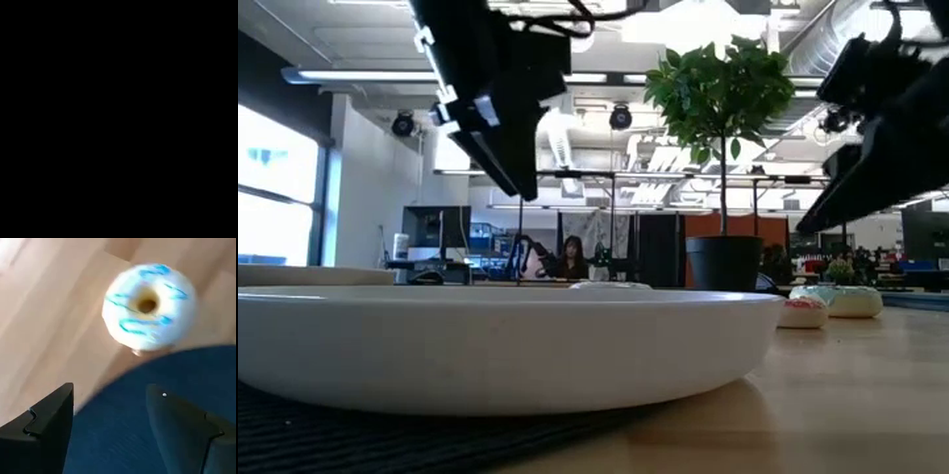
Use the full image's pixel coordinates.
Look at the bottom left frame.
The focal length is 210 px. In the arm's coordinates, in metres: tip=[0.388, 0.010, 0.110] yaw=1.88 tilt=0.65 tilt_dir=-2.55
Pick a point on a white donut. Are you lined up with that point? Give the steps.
White donut: at (149, 303)
Where the gripper would land if lowered straight down: (128, 405)
Gap right in the image ≈ 0.027 m
Gap up in the image ≈ 0.093 m
Image right, in the arm's axes = (cos(yaw), sin(yaw)) = (cos(1.88), sin(1.88)) = (-0.304, 0.953)
Image up, in the arm's axes = (-sin(yaw), cos(yaw)) = (-0.953, -0.304)
Move = gap right × image right + gap up × image up = 0.027 × (-0.304, 0.953) + 0.093 × (-0.953, -0.304) = (-0.097, -0.003) m
Goal = tip + move = (0.388, 0.010) + (-0.097, -0.003) = (0.291, 0.007) m
Distance to move = √((-0.097)² + (-0.003)²) = 0.097 m
Lined up (within 0.02 m)? 0.097 ≥ 0.02, so no
